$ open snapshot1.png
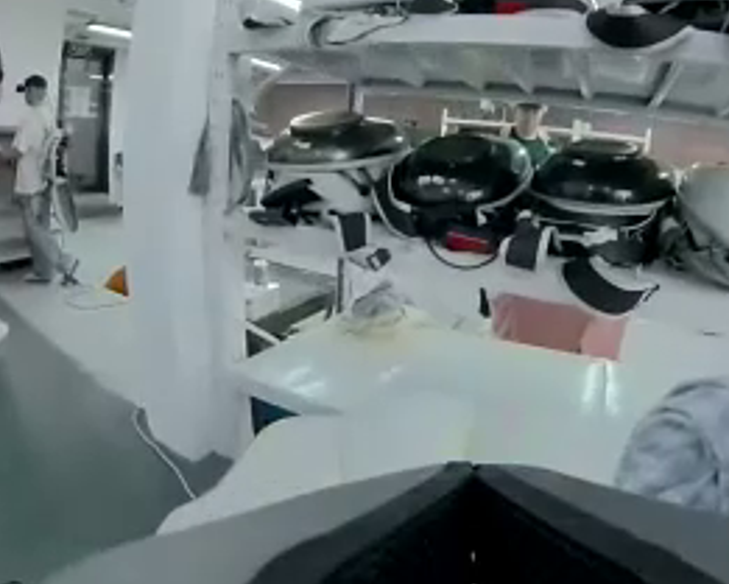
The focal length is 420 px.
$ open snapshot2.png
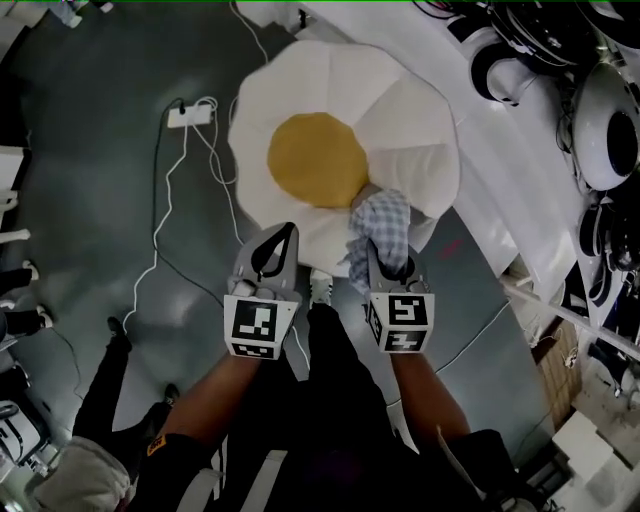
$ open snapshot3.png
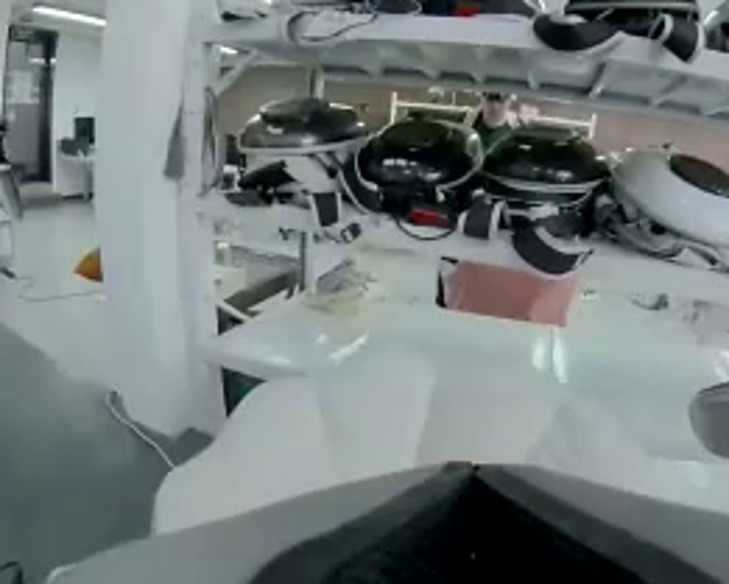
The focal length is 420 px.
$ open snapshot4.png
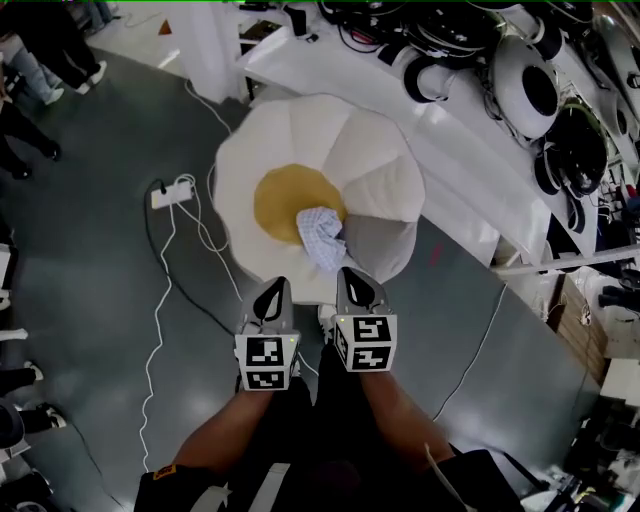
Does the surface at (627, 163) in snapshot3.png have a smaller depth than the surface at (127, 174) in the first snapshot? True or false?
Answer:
True.
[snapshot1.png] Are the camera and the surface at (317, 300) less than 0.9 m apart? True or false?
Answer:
False.
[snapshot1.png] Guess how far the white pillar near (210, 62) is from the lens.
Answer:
0.928 m.
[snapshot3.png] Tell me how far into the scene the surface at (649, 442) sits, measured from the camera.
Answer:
0.781 m.
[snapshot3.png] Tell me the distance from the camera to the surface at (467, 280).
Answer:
1.769 m.
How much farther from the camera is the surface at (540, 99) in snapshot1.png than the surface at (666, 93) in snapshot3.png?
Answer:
0.201 m.
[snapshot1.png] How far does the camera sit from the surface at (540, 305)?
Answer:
1.510 m.
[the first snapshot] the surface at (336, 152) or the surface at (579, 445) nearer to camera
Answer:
The surface at (579, 445).
